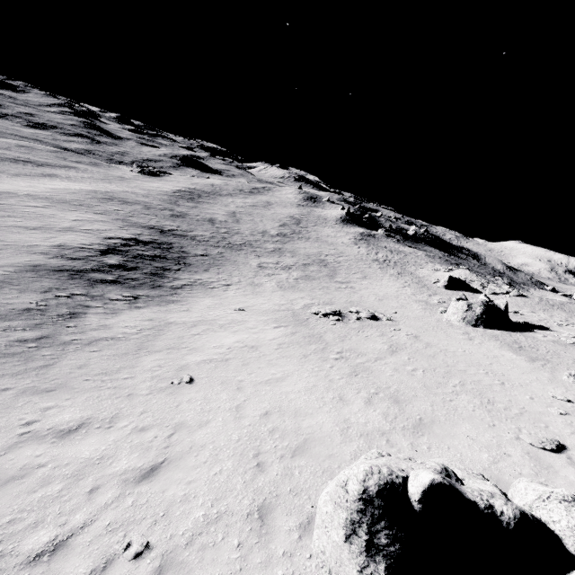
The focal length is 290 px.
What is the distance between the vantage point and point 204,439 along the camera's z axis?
912 centimetres

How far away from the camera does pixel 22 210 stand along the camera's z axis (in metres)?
32.5

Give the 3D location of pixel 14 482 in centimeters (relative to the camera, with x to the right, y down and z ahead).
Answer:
(-675, 484, 712)

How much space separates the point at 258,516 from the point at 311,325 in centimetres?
1504

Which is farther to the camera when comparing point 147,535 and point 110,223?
point 110,223

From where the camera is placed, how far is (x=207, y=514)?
6777 mm

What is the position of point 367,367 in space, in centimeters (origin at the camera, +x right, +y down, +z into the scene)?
(417, 412, 1490)

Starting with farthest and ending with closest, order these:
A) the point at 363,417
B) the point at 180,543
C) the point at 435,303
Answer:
1. the point at 435,303
2. the point at 363,417
3. the point at 180,543

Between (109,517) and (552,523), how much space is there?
902cm

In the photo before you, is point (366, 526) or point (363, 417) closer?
point (366, 526)

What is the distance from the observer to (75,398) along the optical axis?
1045 cm

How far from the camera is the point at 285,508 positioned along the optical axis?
22.9ft

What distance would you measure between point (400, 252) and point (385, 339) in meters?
57.2

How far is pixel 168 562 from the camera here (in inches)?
227

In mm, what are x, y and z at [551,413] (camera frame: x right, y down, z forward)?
(10397, 4977, 11336)

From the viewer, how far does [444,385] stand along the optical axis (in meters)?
13.3

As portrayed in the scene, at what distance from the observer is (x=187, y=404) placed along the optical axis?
429 inches

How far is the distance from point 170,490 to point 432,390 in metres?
10.9

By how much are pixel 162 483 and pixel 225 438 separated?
215 centimetres

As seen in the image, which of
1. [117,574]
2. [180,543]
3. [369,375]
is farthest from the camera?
[369,375]

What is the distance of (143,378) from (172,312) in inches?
357

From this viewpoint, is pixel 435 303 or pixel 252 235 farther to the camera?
pixel 252 235

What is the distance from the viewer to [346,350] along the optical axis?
17000 mm
